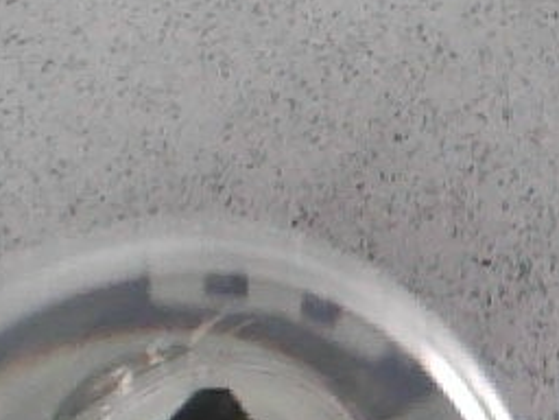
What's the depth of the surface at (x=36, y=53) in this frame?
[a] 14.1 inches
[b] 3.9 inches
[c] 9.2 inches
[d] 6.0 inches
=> a
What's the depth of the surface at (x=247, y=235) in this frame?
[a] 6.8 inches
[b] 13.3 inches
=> b
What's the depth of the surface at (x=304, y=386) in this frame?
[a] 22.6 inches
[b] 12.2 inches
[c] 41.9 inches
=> b
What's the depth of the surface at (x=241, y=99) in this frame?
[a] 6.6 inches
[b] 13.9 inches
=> b
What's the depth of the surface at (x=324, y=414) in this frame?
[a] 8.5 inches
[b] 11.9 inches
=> b
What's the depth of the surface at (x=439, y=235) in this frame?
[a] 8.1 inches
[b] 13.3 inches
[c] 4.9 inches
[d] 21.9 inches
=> b
